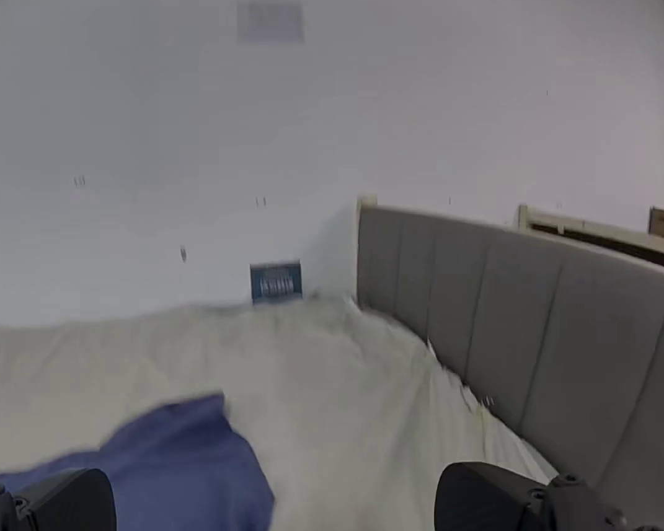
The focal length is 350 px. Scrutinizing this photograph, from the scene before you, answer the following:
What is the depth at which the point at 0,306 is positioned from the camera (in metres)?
0.868

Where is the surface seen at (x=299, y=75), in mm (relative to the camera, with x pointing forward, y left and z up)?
(1133, 95, 673)

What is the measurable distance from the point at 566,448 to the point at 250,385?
22.00 inches

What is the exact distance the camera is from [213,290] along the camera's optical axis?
1.161 meters

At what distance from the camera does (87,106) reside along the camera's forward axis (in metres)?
0.893

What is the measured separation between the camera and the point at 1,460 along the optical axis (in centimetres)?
33.9

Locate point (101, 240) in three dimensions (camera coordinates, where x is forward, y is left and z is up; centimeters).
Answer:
(99.0, 74.9, 10.0)

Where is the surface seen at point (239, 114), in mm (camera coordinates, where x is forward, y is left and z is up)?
(1088, 294, 511)

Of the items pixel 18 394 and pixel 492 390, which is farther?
pixel 18 394

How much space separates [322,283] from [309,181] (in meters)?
0.373

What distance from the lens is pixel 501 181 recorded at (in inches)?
60.03

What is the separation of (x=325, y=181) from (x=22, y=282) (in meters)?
1.143

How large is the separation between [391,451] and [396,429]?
0.169 feet

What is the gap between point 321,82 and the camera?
1165 millimetres

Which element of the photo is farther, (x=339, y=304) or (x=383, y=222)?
(x=339, y=304)

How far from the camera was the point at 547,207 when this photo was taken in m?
1.666

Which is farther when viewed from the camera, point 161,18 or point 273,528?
point 161,18

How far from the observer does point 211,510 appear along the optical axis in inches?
13.62

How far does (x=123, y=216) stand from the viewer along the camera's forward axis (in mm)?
1006

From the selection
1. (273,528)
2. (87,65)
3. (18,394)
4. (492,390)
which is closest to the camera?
(273,528)

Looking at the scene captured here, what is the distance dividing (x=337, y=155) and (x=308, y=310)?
0.558 metres

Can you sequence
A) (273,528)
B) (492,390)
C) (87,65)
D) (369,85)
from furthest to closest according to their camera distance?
1. (369,85)
2. (87,65)
3. (492,390)
4. (273,528)

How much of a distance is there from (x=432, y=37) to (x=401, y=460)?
153.0 centimetres
